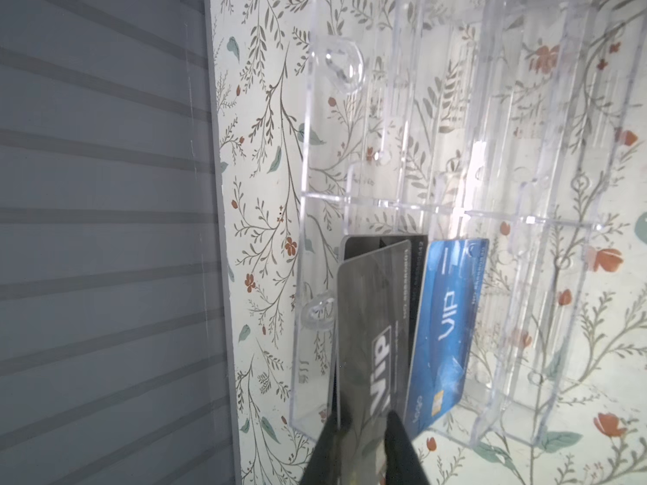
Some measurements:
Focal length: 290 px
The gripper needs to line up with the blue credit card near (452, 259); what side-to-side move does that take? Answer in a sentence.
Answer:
For the fingers to line up with the blue credit card near (452, 259), the hand should shift 3.9cm to the right.
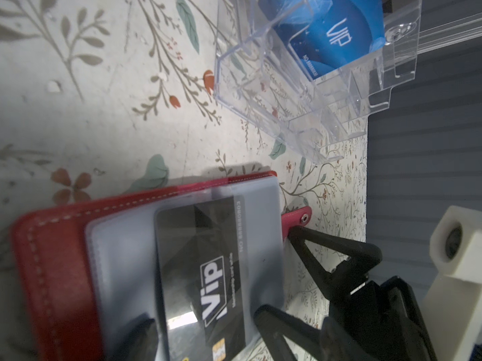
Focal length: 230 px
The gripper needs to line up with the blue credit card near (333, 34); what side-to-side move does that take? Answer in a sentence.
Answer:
For the fingers to line up with the blue credit card near (333, 34), the hand should shift 6.1cm to the right.
